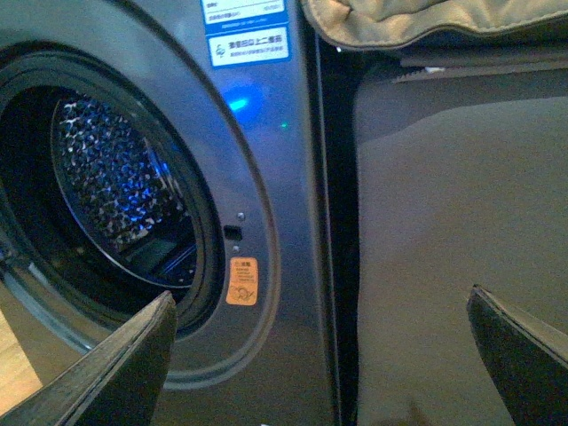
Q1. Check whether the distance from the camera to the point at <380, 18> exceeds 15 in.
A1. no

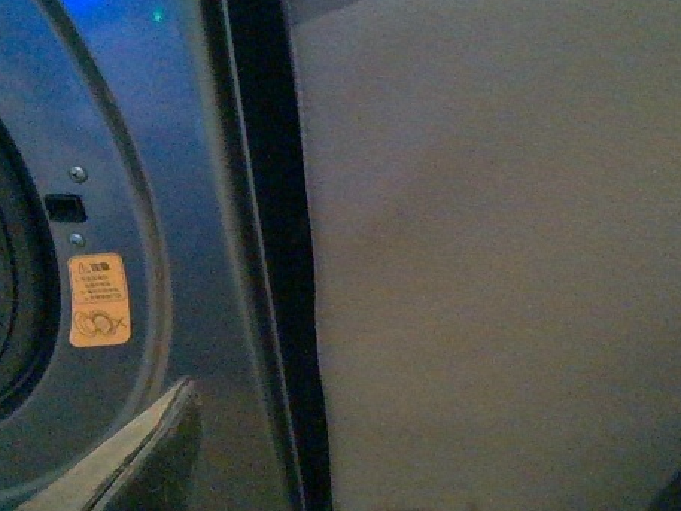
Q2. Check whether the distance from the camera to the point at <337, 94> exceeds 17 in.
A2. no

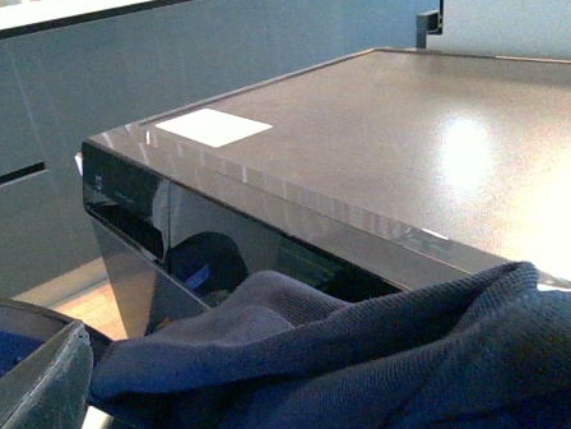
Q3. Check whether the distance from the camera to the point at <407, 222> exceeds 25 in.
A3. no

